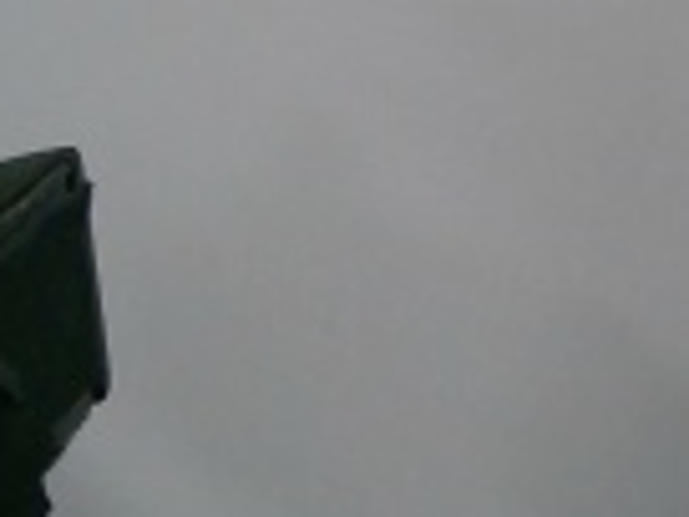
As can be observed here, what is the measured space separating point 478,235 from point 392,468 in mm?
35

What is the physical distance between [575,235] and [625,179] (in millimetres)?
12

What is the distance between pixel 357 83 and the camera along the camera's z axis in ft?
0.574

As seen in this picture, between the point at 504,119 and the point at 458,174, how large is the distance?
1.2 centimetres

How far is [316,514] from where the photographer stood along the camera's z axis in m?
0.148

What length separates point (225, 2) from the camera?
0.616 feet

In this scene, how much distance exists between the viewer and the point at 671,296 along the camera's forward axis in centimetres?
14.8

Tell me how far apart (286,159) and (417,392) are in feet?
0.142

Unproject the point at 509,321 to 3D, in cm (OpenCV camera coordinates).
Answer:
(2.3, 0.9, 15.2)

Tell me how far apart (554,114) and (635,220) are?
2.2 centimetres

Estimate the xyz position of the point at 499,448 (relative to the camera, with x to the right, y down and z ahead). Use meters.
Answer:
(0.021, 0.024, 0.145)

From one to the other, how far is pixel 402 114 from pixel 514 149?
19 mm

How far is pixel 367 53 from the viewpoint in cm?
17.7

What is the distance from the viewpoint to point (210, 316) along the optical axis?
0.164 m

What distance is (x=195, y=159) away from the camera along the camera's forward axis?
17.5cm

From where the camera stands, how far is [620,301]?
0.150 metres

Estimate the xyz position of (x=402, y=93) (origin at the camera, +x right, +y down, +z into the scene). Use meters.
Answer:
(0.010, -0.026, 0.172)

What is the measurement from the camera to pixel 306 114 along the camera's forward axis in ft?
0.572
